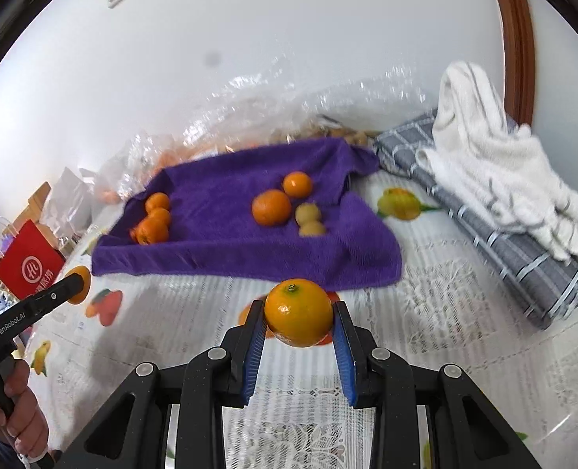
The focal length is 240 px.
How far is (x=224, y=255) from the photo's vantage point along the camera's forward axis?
0.690 ft

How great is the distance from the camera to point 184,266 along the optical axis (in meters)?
0.231

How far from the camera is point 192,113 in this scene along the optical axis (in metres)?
0.436

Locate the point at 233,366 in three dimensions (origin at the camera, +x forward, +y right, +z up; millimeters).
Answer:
(71, -19, -44)

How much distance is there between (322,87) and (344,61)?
3.56 inches

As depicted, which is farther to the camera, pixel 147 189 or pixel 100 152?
pixel 100 152

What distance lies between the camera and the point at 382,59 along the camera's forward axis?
33.3 centimetres

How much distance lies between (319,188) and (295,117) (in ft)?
0.479

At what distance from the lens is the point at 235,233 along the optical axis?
264mm

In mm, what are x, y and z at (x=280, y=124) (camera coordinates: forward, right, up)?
(355, -15, 174)

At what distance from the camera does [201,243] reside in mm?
212

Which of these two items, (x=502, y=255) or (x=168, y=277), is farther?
(x=168, y=277)

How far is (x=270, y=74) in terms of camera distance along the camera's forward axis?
1.096 ft

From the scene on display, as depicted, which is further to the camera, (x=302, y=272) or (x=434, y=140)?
(x=434, y=140)

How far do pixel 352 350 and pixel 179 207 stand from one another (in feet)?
1.084

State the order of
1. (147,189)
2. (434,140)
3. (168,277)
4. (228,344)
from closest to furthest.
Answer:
(228,344) < (168,277) < (434,140) < (147,189)

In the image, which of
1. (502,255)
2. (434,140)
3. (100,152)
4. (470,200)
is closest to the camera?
(502,255)

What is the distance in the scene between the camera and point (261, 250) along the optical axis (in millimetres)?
198

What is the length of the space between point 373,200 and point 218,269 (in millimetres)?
182

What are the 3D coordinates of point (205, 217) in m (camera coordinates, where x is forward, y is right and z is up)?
(0.301, -0.107, 0.023)

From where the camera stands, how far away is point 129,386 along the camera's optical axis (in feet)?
0.173

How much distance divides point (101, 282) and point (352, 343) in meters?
0.346

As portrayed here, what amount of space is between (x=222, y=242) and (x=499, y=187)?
260mm
